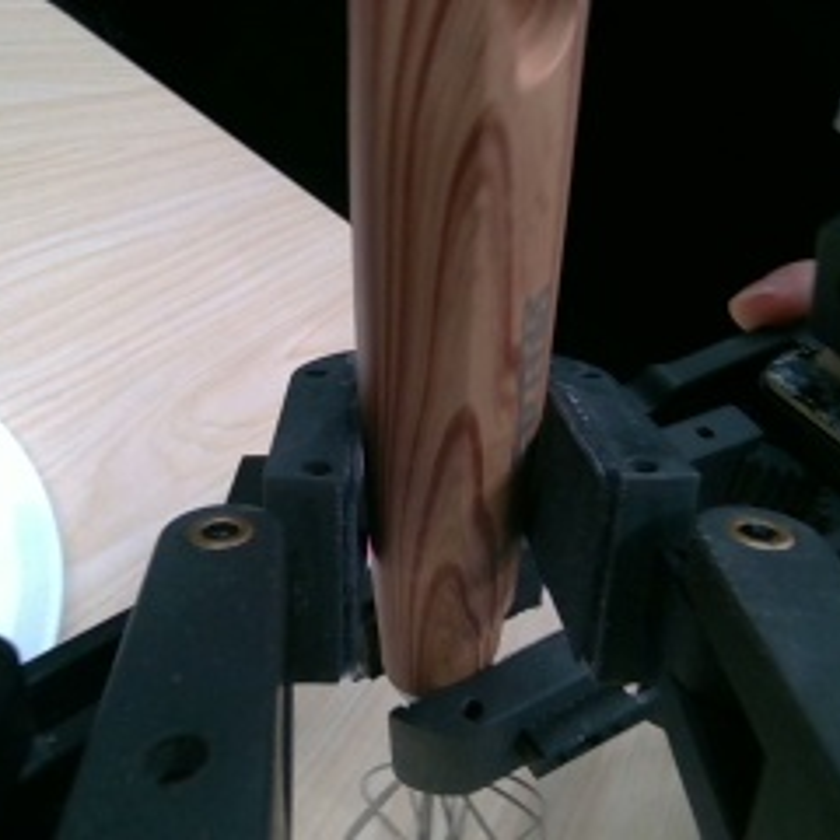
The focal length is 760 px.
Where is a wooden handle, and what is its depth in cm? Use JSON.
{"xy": [463, 64], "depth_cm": 7.1}
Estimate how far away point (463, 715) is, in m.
0.112
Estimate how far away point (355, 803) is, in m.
0.241
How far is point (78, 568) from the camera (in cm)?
25.4
